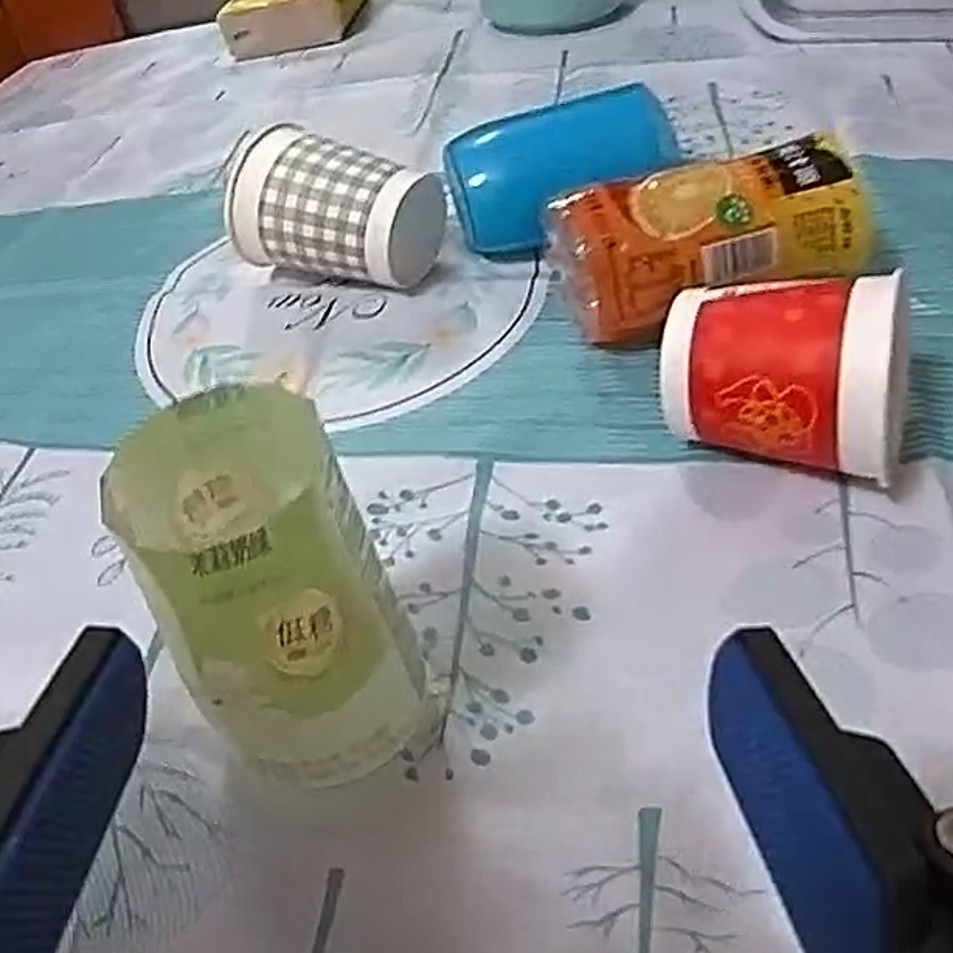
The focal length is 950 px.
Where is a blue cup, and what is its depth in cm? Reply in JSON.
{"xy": [505, 169], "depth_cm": 41.7}
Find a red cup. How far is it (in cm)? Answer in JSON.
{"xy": [790, 373], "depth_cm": 27.8}
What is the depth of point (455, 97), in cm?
60.9
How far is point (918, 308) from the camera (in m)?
0.363
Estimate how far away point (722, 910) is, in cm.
20.4
